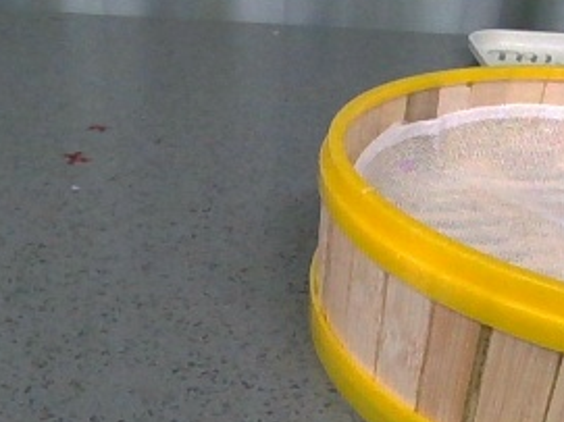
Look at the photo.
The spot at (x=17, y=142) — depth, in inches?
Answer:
It's 17.5 in away.
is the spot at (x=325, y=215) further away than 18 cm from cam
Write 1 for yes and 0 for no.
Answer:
1
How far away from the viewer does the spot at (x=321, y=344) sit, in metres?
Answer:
Approximately 0.263 m.
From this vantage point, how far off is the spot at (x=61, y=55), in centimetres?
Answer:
About 61.7 cm.
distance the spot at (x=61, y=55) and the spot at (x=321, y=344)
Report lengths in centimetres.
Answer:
They're about 42.2 cm apart.
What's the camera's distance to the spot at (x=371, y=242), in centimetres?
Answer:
Approximately 22.3 cm.
